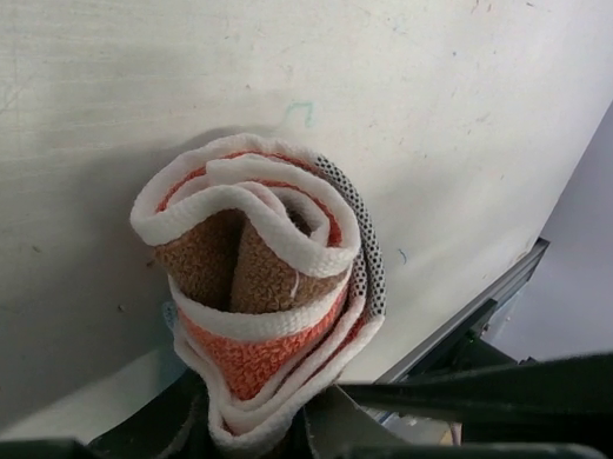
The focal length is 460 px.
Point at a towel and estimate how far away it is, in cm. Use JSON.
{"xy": [255, 226], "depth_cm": 8.6}
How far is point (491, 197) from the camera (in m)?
0.35
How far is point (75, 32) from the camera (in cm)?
8.5
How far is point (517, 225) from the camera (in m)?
0.48
